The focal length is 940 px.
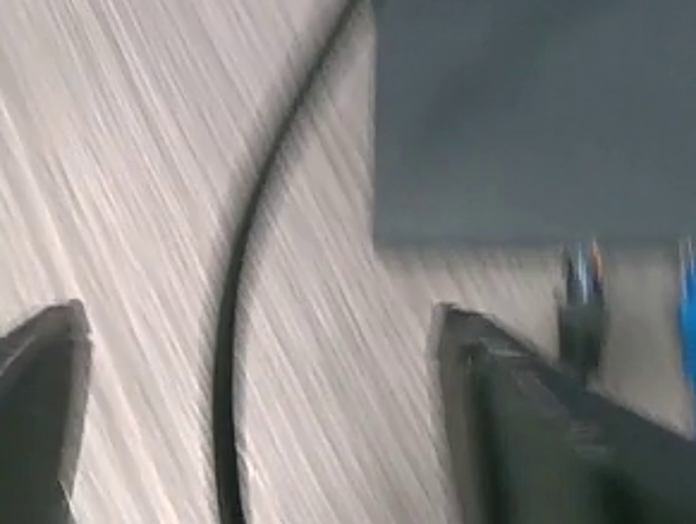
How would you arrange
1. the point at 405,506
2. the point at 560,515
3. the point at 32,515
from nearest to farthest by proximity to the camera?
the point at 560,515, the point at 32,515, the point at 405,506

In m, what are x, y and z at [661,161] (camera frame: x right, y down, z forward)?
(0.078, -0.025, 0.238)

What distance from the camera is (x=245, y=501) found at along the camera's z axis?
0.272 m

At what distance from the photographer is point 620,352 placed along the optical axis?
258 millimetres

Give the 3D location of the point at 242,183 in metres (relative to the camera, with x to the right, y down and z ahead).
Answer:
(-0.033, -0.024, 0.286)

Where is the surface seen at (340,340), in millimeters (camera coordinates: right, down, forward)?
(-3, 23, 273)

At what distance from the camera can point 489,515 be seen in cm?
11.4

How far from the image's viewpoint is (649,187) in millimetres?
238

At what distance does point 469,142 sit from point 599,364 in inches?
2.68

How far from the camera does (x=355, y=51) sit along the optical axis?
0.938 ft

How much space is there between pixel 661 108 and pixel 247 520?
159 millimetres

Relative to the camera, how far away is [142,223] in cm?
29.2

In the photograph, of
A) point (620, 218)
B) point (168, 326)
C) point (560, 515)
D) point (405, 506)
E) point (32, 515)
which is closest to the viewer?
point (560, 515)

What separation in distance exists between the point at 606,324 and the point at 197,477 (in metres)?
0.124

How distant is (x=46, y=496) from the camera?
0.119 metres

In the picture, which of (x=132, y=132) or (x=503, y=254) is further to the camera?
(x=132, y=132)

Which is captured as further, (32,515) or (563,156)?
(563,156)

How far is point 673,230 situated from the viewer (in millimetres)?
235

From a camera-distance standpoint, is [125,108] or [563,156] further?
[125,108]

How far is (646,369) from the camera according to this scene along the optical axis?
256 mm

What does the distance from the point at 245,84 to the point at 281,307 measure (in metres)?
0.071

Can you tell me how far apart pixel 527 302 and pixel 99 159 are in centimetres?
14.1

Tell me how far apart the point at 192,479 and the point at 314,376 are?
0.156 feet
